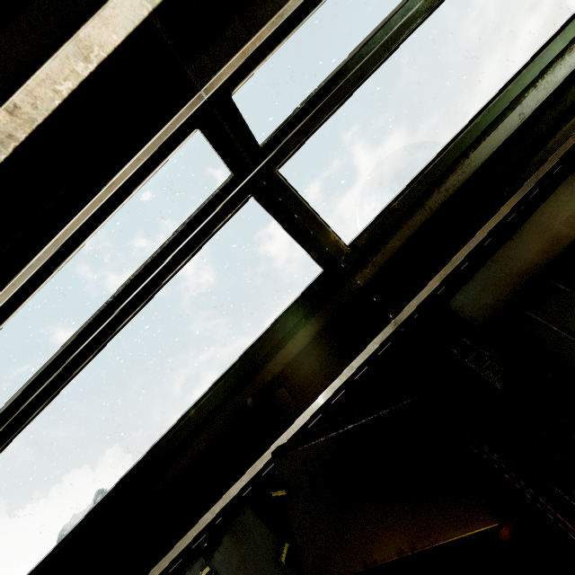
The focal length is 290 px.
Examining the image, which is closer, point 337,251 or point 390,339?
point 337,251

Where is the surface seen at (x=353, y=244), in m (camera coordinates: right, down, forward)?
(0.38, -0.25, 1.67)

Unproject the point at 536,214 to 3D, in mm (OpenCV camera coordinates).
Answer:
(1516, -445, 1748)

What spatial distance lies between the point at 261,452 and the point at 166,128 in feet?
5.84

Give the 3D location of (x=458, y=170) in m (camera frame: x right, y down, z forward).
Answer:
(1.02, -0.70, 1.71)

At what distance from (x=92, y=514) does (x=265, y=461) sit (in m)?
1.02

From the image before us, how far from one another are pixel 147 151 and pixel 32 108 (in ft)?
1.16

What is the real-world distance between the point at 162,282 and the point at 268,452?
1.19 m

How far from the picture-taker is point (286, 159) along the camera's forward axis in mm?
1551

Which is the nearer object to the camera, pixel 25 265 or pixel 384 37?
pixel 25 265

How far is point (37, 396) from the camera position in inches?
59.7

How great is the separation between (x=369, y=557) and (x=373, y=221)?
1713mm

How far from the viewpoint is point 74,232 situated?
118 cm

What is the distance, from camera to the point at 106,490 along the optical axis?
42531 millimetres

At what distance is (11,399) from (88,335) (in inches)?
19.1

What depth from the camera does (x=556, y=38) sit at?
169cm

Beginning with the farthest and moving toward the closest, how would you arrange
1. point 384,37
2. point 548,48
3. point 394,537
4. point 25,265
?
point 548,48
point 384,37
point 394,537
point 25,265

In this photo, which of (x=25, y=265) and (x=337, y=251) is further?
(x=337, y=251)

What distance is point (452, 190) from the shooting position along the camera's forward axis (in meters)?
1.72

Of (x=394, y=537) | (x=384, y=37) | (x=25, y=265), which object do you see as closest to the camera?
(x=25, y=265)

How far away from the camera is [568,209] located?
5.55ft

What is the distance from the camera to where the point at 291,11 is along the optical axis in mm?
1191

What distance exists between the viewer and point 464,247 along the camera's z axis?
178 cm
